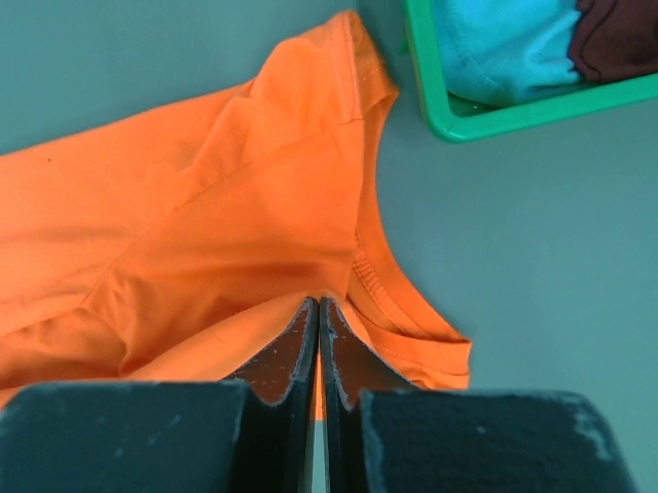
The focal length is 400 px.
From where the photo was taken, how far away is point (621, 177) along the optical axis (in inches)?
10.68

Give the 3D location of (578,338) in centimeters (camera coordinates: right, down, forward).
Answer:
(17.9, 6.3, 28.6)

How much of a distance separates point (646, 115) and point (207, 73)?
0.29 meters

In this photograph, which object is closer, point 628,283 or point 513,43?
point 513,43

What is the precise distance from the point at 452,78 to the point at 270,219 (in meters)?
0.14

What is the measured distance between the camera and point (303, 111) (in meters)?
0.25

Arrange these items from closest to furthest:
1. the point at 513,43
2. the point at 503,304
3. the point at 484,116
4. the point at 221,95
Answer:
the point at 484,116
the point at 513,43
the point at 221,95
the point at 503,304

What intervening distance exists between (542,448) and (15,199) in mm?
321

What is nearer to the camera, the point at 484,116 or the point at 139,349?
the point at 484,116

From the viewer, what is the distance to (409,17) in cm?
19.7

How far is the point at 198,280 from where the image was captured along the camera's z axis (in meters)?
0.27

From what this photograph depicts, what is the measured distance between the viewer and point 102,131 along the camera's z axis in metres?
0.25

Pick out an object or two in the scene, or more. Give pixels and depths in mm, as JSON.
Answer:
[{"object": "pale blue-grey t-shirt", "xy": [504, 46], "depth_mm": 231}]

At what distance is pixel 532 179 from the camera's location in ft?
0.89

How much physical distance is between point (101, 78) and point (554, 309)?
34.2 cm

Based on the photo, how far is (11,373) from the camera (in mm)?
275

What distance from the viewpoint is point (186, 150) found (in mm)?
255

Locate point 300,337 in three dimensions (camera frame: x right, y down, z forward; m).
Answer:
(-0.007, 0.022, 0.103)
